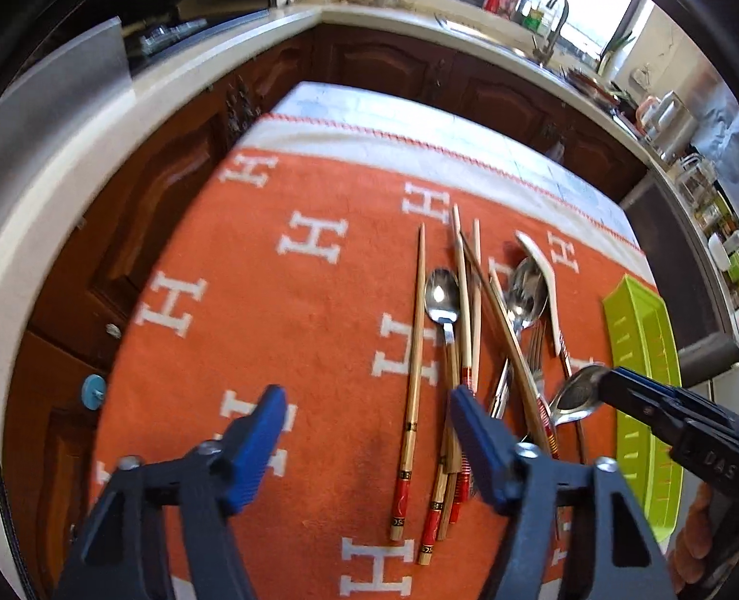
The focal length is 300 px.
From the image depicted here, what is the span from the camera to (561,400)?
0.640 ft

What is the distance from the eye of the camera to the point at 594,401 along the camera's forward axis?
185mm

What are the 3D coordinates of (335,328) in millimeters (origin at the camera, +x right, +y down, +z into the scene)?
(-23, 19, 195)

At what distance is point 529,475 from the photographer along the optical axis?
59 millimetres

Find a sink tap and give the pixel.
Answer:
[550,42]

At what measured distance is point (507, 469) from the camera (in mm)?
64

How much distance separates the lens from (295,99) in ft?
1.114

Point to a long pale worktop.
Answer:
(78, 181)

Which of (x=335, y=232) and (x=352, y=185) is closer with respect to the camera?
(x=335, y=232)

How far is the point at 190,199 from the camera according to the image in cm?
32.2

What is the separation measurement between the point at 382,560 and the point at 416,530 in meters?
0.030

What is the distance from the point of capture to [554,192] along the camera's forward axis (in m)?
0.358

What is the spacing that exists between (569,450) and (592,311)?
0.158 metres

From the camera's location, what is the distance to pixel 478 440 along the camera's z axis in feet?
0.262

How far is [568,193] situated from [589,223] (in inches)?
2.46

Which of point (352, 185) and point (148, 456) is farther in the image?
point (352, 185)

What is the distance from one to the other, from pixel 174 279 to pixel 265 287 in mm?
74

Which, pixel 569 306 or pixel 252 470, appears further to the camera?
pixel 569 306

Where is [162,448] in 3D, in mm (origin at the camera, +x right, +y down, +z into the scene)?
(-129, 91, 133)
